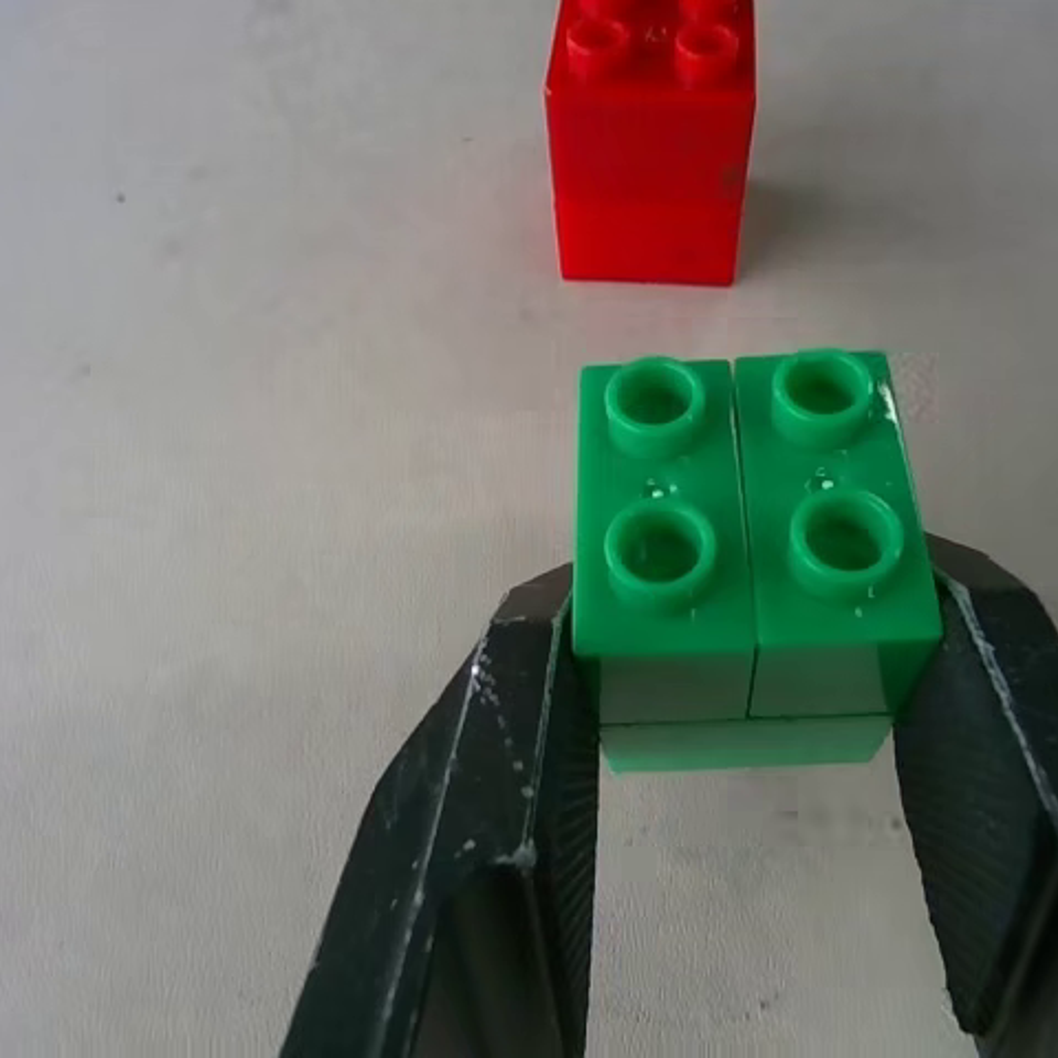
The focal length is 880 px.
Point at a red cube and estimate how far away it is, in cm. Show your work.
Pixel: (651, 137)
Edges: (549, 143), (750, 143)
Size in the image = 750 − 549 = 201 px
Real size ≈ 3.1 cm
Depth = focal length × real size ÷ size in the image = 880 × 3.1 ÷ 201 = 13.6 cm
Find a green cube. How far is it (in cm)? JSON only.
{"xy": [761, 543], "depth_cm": 8.1}
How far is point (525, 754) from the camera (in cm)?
6.5
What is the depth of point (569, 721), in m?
0.074
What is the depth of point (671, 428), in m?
0.083
